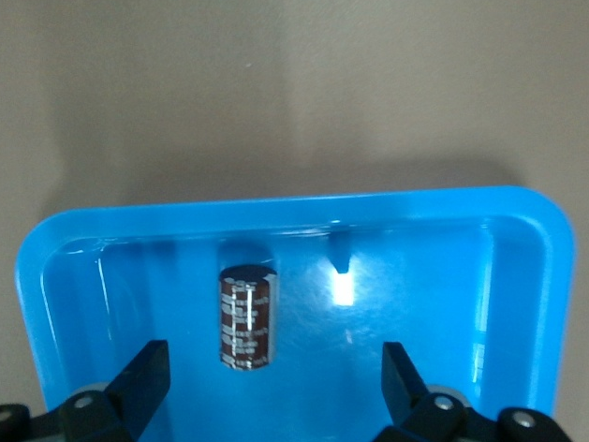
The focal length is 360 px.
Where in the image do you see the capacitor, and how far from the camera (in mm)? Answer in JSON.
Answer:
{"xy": [247, 317], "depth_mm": 173}

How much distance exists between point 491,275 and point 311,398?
12.7 cm

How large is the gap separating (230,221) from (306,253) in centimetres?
5.2

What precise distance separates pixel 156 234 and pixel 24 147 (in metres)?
0.089

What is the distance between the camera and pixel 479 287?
203 millimetres

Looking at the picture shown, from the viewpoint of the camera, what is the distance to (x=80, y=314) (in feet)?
0.615

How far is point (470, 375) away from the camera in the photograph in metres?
0.215

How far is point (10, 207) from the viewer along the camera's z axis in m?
0.190

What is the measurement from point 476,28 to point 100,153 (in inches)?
7.73

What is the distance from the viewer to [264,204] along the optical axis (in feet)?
0.528

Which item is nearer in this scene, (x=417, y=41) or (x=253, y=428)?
(x=417, y=41)

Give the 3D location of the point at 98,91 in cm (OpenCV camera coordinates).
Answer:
(-9.6, -6.4, 17.9)

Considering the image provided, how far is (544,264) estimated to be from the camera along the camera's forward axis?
0.172m

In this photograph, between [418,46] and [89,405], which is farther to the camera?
[418,46]

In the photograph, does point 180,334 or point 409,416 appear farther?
point 180,334

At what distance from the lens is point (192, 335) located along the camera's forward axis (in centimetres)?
20.7

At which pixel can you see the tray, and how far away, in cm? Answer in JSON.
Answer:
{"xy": [296, 205], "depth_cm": 16.1}

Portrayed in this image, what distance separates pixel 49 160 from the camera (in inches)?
7.30

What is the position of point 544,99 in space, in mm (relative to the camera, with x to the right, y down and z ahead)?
(128, -62, 183)
